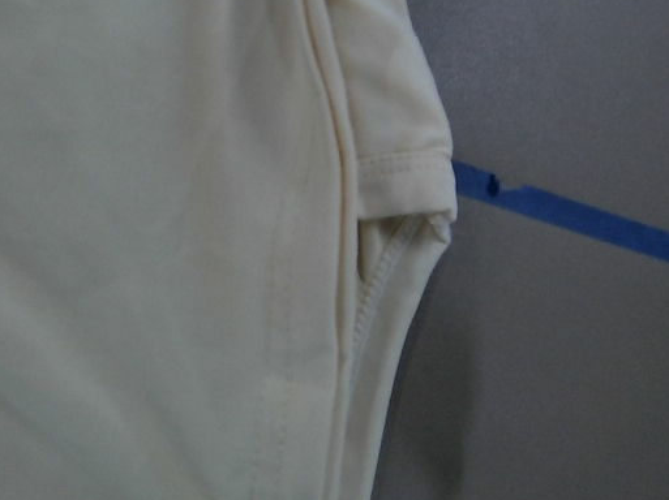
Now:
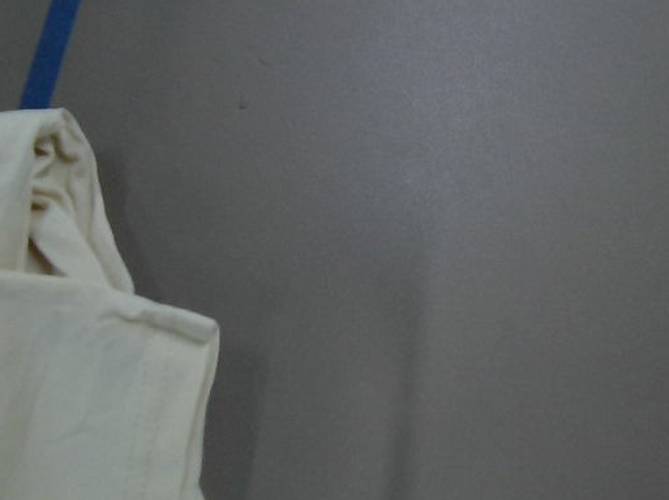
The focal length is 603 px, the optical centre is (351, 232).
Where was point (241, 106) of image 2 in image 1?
out of view
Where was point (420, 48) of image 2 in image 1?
out of view
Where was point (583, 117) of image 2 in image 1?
out of view
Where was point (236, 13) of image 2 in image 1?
out of view
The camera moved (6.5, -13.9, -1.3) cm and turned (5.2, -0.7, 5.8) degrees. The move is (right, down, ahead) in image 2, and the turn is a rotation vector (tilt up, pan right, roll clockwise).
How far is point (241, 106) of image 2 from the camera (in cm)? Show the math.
Match in image 1: out of view, so can't triangulate
Estimated depth: about 24.0 cm
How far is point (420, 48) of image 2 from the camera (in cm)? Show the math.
Match in image 1: out of view, so can't triangulate
Estimated depth: about 26.0 cm
